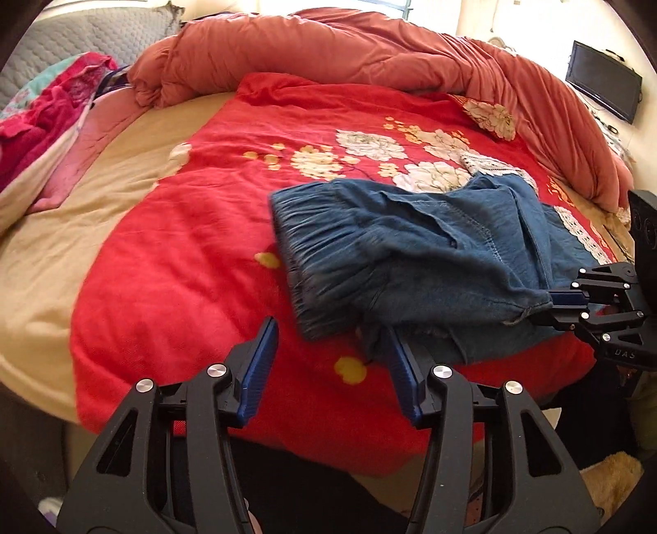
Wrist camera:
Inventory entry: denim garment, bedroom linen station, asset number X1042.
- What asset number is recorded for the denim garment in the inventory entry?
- Asset number X1042
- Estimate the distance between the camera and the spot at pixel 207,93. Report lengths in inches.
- About 21.2in from the camera.
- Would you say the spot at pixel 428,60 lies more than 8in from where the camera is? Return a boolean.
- true
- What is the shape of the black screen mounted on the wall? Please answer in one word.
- Rectangular
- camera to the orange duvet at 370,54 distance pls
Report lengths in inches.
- Estimated at 18.8in.
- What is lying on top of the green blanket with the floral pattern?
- The floral blanket is red, not green; blue denim clothing lies on it.
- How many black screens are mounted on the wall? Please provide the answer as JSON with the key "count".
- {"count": 1}
